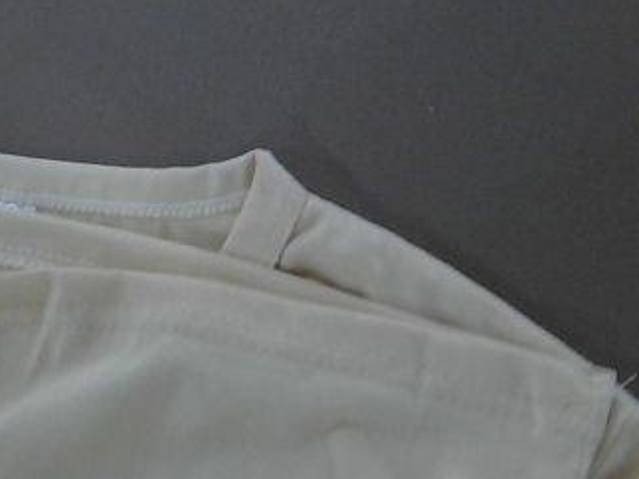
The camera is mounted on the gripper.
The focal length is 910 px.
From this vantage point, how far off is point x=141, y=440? 27.9 cm
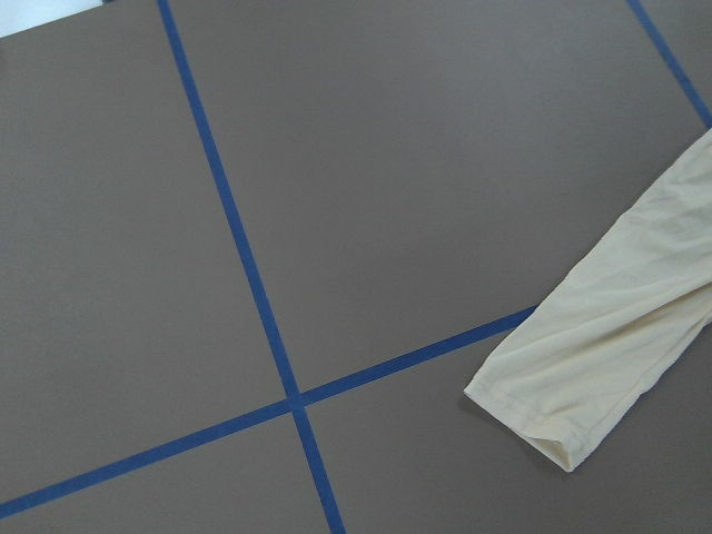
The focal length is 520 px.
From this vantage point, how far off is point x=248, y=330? 38.4 cm
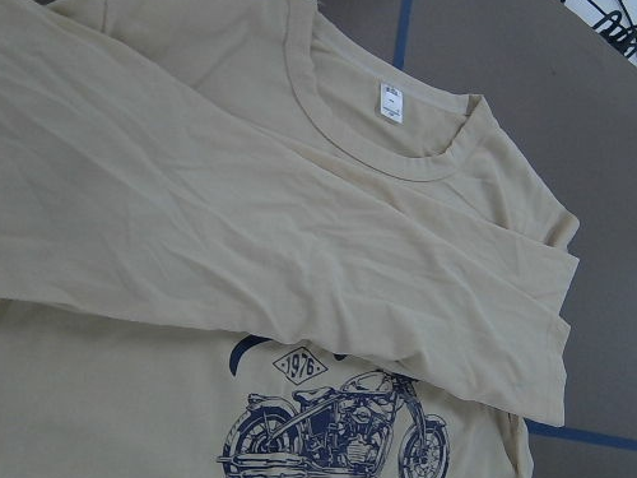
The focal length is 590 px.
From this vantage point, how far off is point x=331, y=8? 40.4 cm
